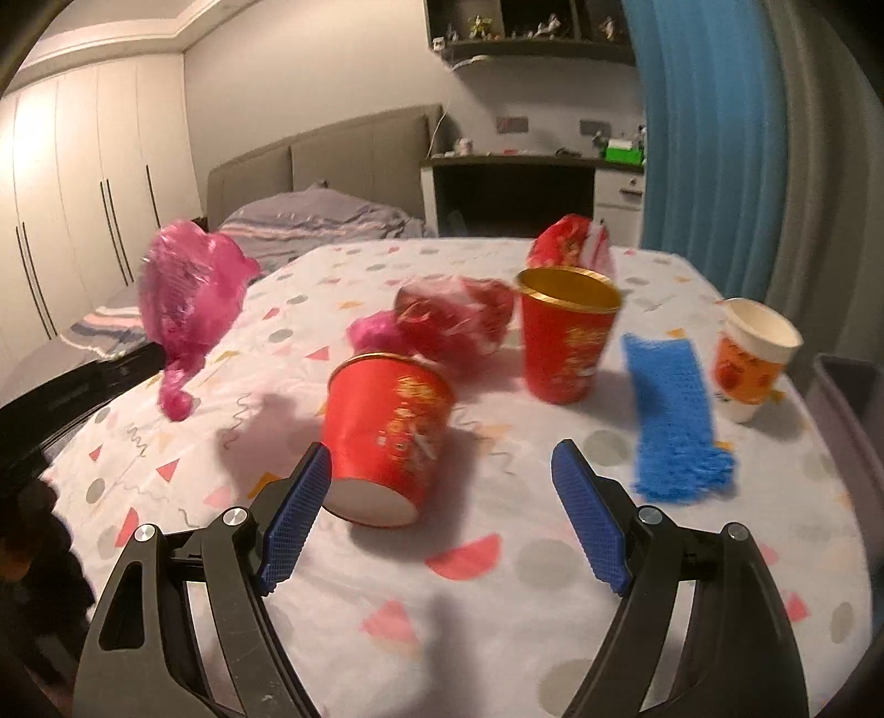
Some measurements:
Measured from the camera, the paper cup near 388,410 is 17.0 centimeters away.
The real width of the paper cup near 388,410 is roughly 6.1 centimeters.
